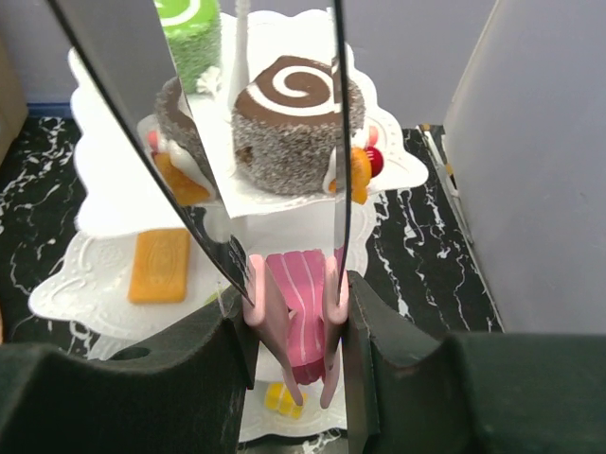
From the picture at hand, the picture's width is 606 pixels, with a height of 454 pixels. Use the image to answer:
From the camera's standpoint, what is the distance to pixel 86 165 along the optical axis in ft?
0.540

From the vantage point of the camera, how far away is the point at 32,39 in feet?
1.574

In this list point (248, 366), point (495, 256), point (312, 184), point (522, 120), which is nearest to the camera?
point (248, 366)

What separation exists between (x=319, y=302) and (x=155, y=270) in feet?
0.620

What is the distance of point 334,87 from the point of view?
0.567 ft

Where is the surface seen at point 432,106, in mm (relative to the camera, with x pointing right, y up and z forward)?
(199, 186, 624)

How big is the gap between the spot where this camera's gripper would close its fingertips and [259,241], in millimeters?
163

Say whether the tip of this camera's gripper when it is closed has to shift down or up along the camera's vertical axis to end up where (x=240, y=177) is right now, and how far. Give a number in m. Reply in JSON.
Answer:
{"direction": "up", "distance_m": 0.041}

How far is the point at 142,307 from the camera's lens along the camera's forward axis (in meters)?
0.271

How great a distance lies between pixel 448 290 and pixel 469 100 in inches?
11.22

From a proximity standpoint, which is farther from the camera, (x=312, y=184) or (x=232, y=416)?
(x=312, y=184)

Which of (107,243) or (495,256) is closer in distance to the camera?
(107,243)

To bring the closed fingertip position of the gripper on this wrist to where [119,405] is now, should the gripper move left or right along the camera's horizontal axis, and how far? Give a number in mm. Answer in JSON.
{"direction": "left", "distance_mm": 20}

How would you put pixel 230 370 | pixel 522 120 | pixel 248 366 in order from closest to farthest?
1. pixel 230 370
2. pixel 248 366
3. pixel 522 120

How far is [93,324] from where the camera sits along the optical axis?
0.830 ft

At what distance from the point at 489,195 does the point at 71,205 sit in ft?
1.656

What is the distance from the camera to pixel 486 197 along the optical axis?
53.4 centimetres

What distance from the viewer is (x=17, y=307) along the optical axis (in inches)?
15.37

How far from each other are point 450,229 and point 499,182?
0.276 ft

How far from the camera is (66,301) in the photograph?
0.258 metres

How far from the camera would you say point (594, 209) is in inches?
14.12

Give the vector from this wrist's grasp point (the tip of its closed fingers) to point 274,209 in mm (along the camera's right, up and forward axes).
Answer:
(-11, 27, 29)

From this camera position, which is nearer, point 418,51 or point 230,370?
point 230,370

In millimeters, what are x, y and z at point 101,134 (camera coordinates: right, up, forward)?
(-86, 40, 179)

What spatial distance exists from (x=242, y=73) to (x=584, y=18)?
14.27 inches

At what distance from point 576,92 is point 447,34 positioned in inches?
8.25

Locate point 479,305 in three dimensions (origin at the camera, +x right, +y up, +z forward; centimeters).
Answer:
(20.3, -9.1, 46.0)
